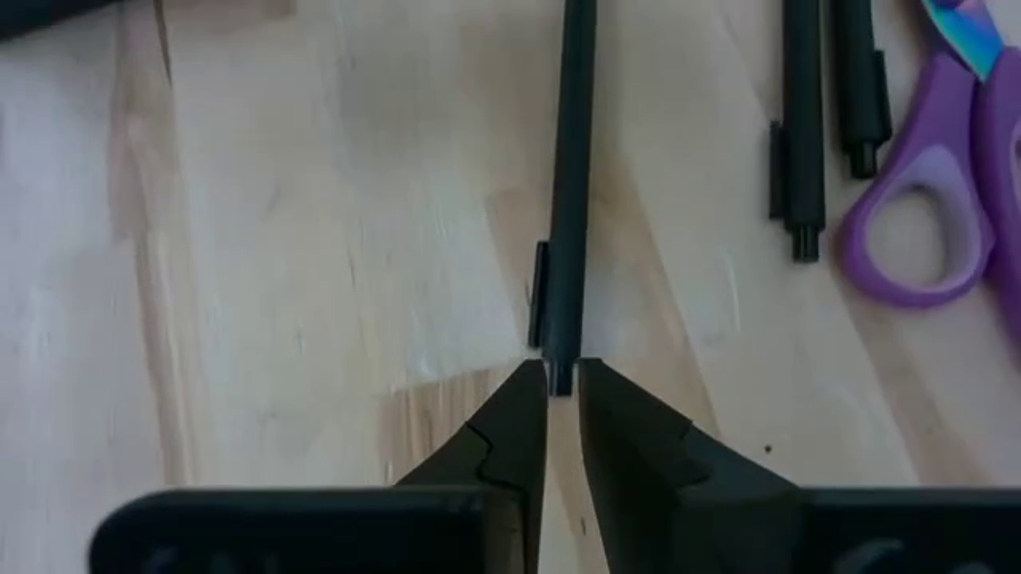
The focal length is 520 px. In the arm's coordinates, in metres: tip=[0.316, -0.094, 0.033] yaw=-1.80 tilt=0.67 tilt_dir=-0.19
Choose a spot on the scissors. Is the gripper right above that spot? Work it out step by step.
Scissors: pixel (954, 150)
Going straight down, the gripper lands at: (557, 398)
Error right in the image ~ 0.109 m
Error up in the image ~ 0.062 m
Image right, in the arm's axes = (cos(yaw), sin(yaw)) = (cos(-1.80), sin(-1.80)) = (-0.227, -0.974)
Image up, in the arm's axes = (-sin(yaw), cos(yaw)) = (0.974, -0.227)
Move = error right * image right + error up * image up = 0.109 * (-0.227, -0.974) + 0.062 * (0.974, -0.227) = (0.036, -0.120) m
Target = tip + move = (0.316, -0.094) + (0.036, -0.120) = (0.352, -0.214) m
Length of the move = sqrt(0.036**2 + (-0.120)**2) = 0.125 m
Lined up (within 0.02 m)? 0.125 >= 0.02, so no
